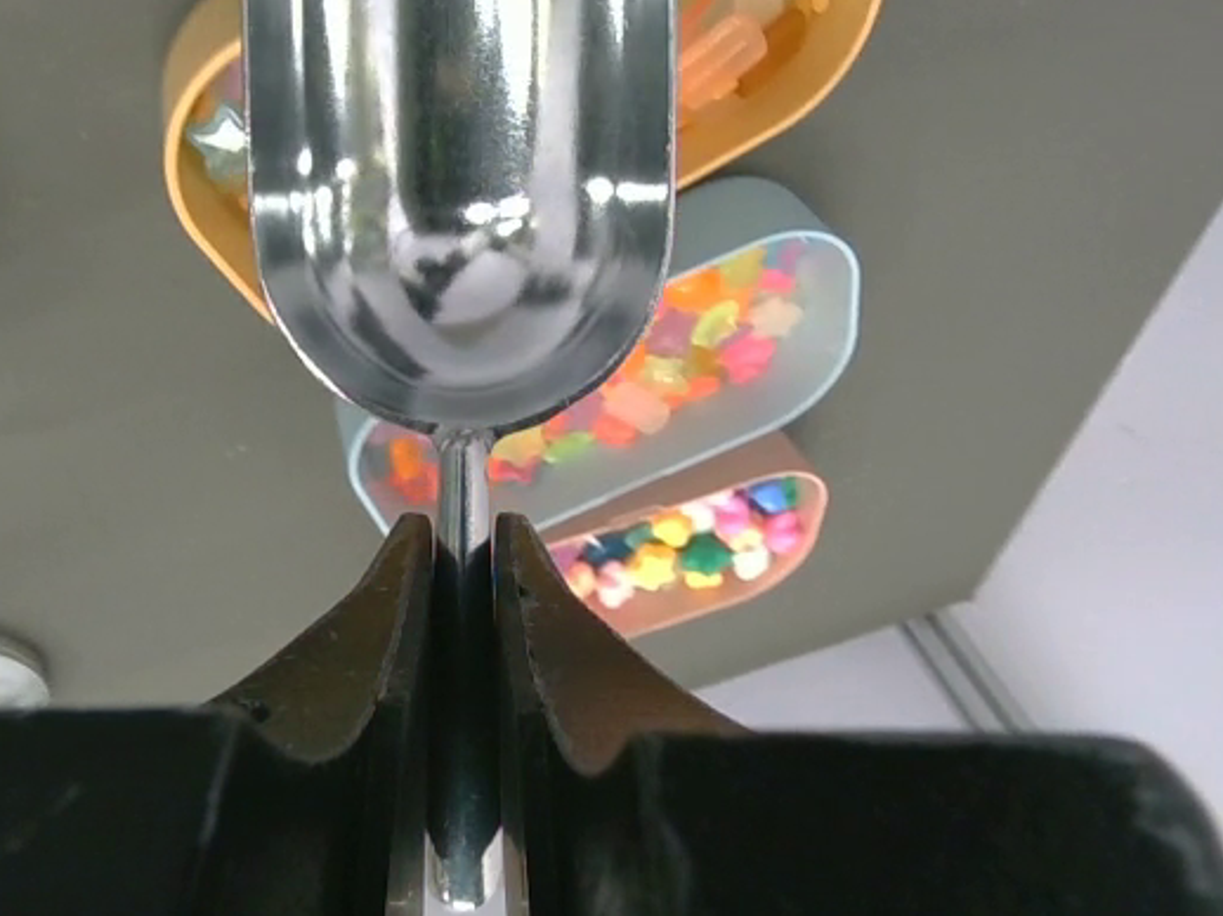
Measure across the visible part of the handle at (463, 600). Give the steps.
Physical size ≈ 5.9 cm
Edge pixels: (463, 433), (463, 910)
Size in pixels = 910 - 433 = 477 px
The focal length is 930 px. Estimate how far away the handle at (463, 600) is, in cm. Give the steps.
Depth = focal length · physical size / size in pixels = 930 · 5.9 / 477 = 11.5 cm
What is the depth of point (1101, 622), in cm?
57.1
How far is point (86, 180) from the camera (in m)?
0.258
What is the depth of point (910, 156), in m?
0.347
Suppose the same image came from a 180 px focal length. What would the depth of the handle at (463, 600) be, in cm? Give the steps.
Depth = focal length · physical size / size in pixels = 180 · 5.9 / 477 = 2.2 cm
